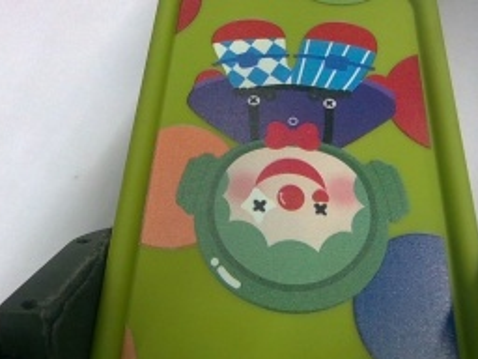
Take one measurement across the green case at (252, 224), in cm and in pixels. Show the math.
Physical size ≈ 6.6 cm
Edges: (116, 224), (475, 224)
Apparent size = 475 − 116 = 359 px
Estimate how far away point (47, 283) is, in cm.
6.5
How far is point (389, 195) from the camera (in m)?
0.077
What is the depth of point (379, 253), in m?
0.073
